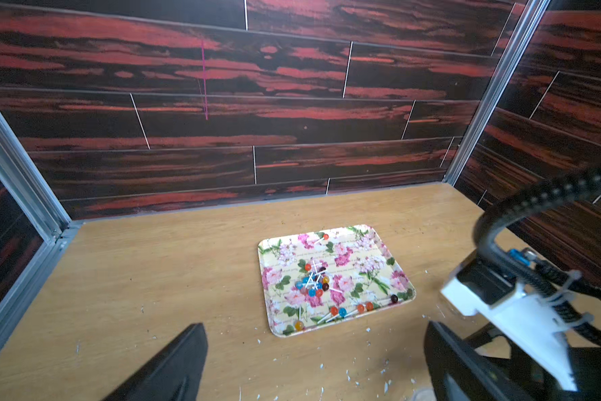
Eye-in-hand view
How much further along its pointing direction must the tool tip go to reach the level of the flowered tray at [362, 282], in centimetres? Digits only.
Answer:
29.2
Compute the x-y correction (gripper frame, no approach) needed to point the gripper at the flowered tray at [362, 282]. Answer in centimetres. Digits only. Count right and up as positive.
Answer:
(10.7, -25.9)
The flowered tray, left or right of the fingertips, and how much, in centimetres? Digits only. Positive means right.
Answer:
10.7
